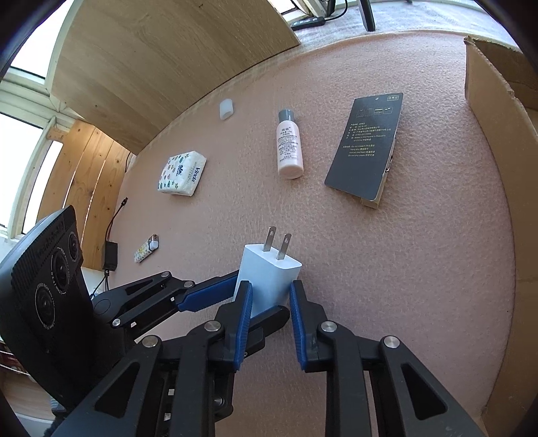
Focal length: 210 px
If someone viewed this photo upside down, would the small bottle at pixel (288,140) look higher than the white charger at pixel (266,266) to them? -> No.
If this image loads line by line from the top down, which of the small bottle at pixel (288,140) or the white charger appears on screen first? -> The small bottle.
